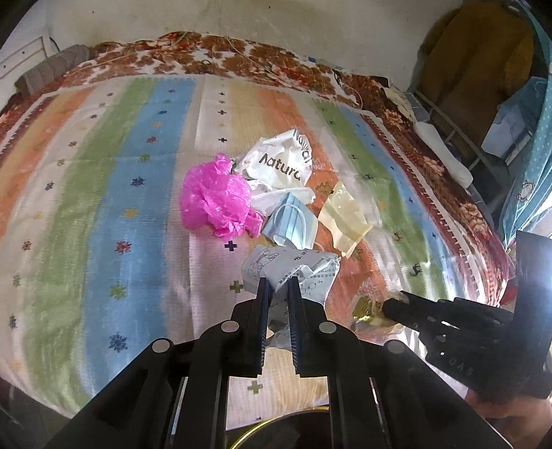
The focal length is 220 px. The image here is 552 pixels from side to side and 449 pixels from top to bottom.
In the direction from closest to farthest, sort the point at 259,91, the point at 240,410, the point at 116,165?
the point at 240,410, the point at 116,165, the point at 259,91

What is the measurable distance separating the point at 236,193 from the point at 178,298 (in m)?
0.14

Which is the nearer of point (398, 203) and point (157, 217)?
point (157, 217)

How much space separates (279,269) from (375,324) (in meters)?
0.11

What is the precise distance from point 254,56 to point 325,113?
1.449ft

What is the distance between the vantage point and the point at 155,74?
531mm

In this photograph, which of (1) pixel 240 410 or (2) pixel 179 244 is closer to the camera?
(1) pixel 240 410

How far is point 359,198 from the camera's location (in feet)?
1.44

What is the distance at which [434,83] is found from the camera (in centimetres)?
81.0

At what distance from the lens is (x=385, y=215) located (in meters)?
0.44

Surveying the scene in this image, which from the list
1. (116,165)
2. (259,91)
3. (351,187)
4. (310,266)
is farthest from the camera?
(259,91)

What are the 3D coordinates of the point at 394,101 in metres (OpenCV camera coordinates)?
(0.614, -0.643, 0.909)

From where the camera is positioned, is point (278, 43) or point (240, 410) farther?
point (278, 43)

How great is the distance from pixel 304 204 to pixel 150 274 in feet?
0.79

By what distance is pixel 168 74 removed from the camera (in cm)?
54.9

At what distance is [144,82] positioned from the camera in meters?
0.48

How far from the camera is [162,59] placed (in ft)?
1.95

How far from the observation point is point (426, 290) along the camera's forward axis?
34.7 centimetres

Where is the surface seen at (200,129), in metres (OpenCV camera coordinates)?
(-0.156, -0.197, 0.412)

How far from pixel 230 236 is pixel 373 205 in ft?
1.04

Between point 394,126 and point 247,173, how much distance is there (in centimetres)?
88.2

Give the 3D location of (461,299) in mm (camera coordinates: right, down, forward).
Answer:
(180, 71, 150)

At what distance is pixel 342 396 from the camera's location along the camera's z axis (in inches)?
1.77
